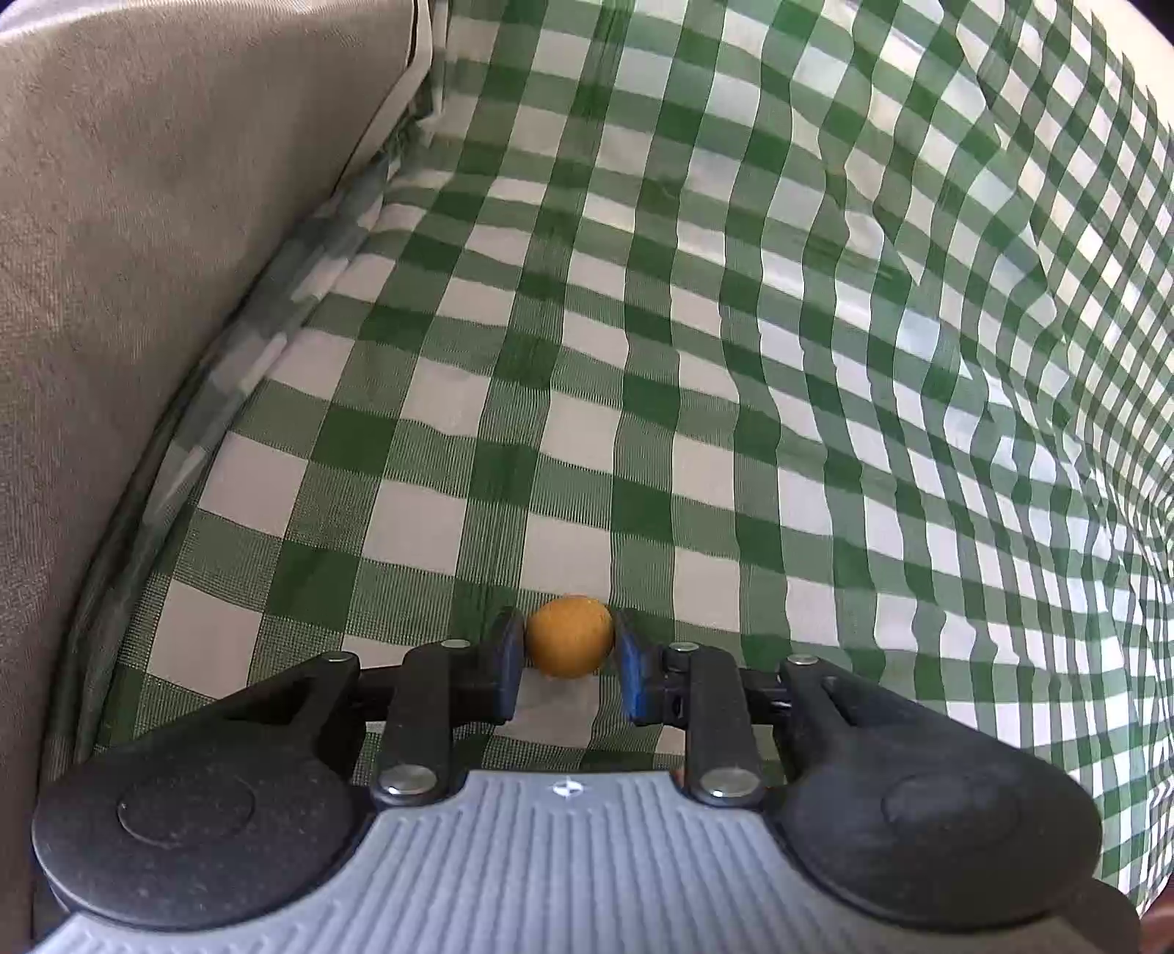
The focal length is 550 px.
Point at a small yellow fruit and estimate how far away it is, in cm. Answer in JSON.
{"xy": [569, 634], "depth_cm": 14.0}
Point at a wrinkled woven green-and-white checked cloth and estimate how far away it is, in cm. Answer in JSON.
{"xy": [768, 329], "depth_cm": 31.8}
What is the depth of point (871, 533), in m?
0.27
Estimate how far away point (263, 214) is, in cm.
15.6
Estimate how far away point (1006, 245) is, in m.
0.32
